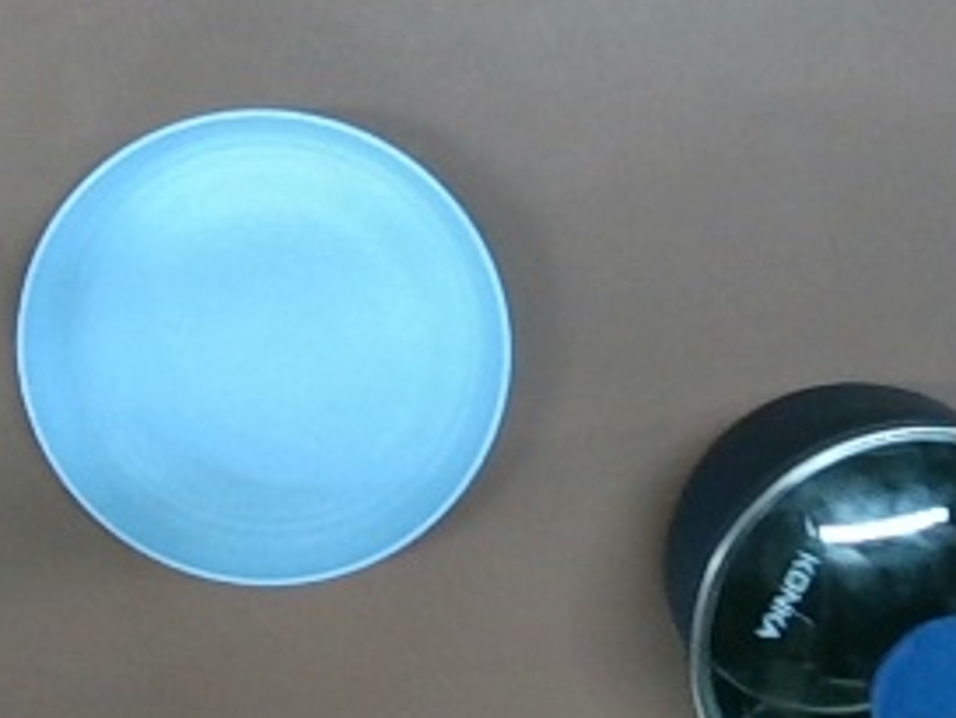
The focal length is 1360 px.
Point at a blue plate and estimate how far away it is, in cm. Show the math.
Pixel: (264, 348)
Opposite edges: (91, 175), (437, 521)
Size in the image = √((437 - 91)² + (521 - 175)²) = 489 px
True size ≈ 19.9 cm
Depth = focal length · true size / size in the image = 1360 · 19.9 / 489 = 55.3 cm
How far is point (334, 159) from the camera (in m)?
0.547
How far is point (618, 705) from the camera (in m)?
0.598
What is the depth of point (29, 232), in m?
0.558
